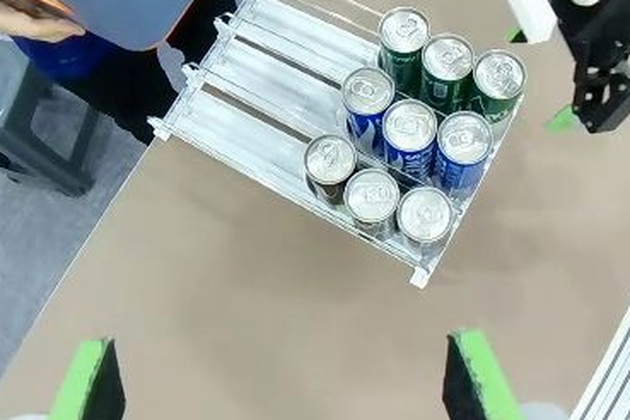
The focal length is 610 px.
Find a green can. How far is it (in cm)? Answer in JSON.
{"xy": [446, 55], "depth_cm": 57.7}
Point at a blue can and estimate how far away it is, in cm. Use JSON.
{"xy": [408, 120], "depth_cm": 56.3}
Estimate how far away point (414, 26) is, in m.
0.596
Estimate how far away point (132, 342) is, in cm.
69.5
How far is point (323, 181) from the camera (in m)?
0.581
